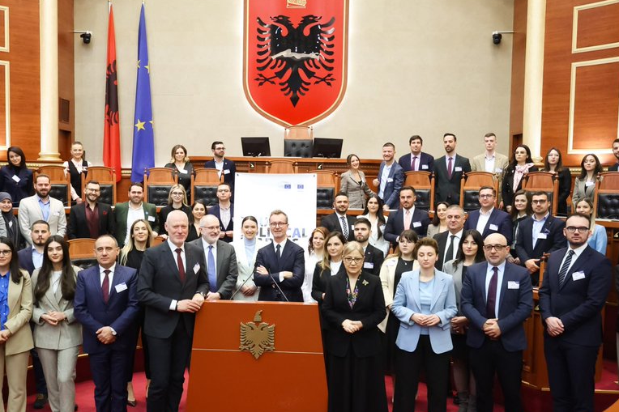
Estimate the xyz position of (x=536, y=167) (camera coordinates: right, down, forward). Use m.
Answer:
(2.80, -0.48, 7.96)

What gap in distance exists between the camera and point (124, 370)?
393 cm

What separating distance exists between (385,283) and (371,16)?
22.3ft

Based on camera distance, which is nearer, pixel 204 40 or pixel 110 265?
pixel 110 265

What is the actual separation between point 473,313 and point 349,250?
884 millimetres

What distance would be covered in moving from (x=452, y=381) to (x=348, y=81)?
6309 millimetres

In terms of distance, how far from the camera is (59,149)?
9750 mm

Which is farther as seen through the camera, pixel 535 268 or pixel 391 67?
pixel 391 67

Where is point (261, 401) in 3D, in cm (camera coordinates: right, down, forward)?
(-30, 123, 386)

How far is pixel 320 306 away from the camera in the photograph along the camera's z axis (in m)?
4.10

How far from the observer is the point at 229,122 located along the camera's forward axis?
1044cm

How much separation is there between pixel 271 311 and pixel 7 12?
7.31 meters

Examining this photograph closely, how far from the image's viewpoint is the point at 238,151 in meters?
10.6

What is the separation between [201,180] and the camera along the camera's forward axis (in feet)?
23.6

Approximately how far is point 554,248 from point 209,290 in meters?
2.84

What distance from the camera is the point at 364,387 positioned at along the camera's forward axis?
3.92m

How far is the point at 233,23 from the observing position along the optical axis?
1037 centimetres

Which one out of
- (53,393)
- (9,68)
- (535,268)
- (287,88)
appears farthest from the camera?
(287,88)

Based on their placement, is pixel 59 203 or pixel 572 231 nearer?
pixel 572 231

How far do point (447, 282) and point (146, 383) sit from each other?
2695 mm

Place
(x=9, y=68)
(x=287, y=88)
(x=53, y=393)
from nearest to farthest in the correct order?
(x=53, y=393) < (x=9, y=68) < (x=287, y=88)

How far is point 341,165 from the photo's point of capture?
849 cm

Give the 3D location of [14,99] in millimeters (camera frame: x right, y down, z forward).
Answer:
(-4308, -1555, 8887)
